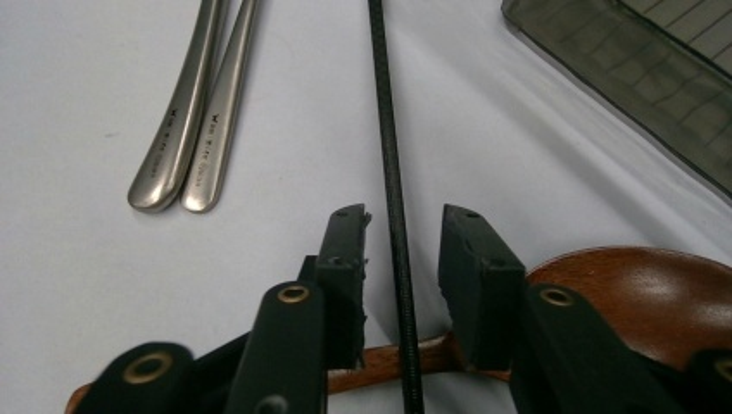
<question>Guess how far the point at 180,81 is from the lens. In centimeters, please. Leave out the unit.</question>
<answer>15</answer>
<question>So how far away from us is the point at 185,138 in this picture in centimeters? Leave out the unit.</question>
<answer>14</answer>
<question>Report the depth value at the wooden spoon at pixel 641,294. In centimeters, please. Leave out the unit.</question>
<answer>10</answer>
<question>What is the distance between the black chopstick at pixel 392,173 and the wooden spoon at pixel 641,294, measured point to point in centimeters? Leave out the unit.</question>
<answer>8</answer>
